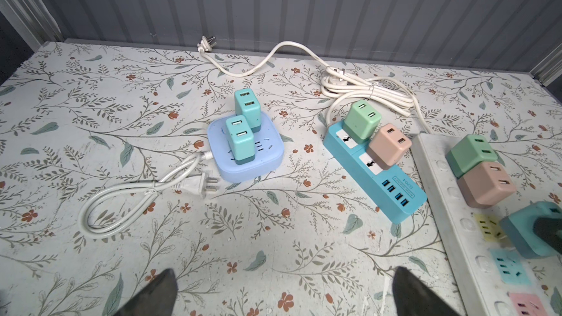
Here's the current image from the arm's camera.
With image x growing to the right, if the target is the white power strip at x=480, y=251 and the gripper is at the blue power strip at x=388, y=186, is the error (target x minus gripper x) positive or negative?
Answer: positive
If this photo were rotated 90 degrees counterclockwise, would the white power strip at x=480, y=251 end up above or below the teal two-port plug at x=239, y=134?
Answer: above
Seen from the camera, does reaching the blue power strip at x=388, y=186 from its left put the hand between the teal two-port plug and the blue power strip at x=388, y=186?
Answer: yes
If you spun the picture half a turn, which of the blue power strip at x=388, y=186 or the teal two-port plug would sit higher in the frame?
Answer: the blue power strip
Reading the image from its top edge downward, does the blue power strip at x=388, y=186 come after the teal two-port plug?
Answer: yes
